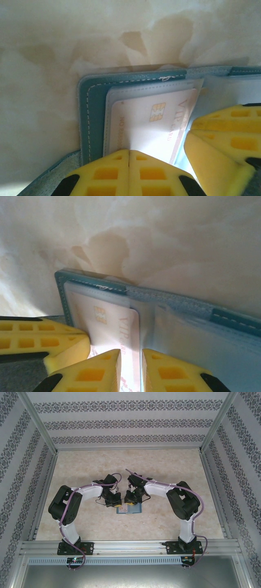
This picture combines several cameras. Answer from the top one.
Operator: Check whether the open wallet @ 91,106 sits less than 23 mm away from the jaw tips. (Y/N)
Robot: N
